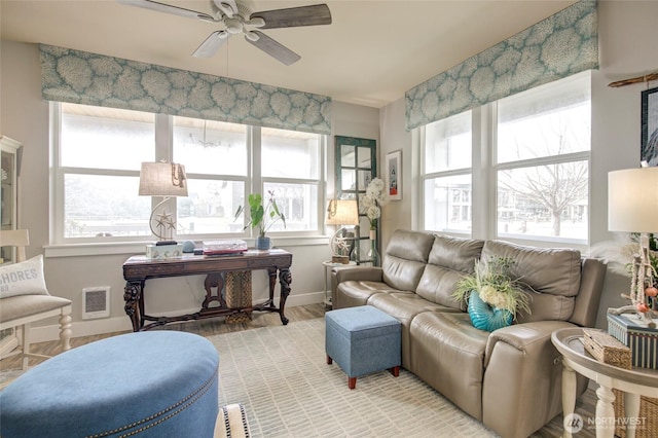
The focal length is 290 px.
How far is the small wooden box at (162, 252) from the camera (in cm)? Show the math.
Edges: (146, 252), (182, 251)
True size ≈ 35.7 cm
Size in the image = sqrt((182 - 146)^2 + (252 - 251)^2) = 36 px
Distance from the camera = focal length * true size / size in the image = 290 * 35.7 / 36 = 287.6 cm
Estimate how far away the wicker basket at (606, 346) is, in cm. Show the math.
Edges: (582, 341), (631, 356)
True size ≈ 22.8 cm
Size in the image = sqrt((631 - 582)^2 + (356 - 341)^2) = 51 px
Distance from the camera = focal length * true size / size in the image = 290 * 22.8 / 51 = 129.6 cm
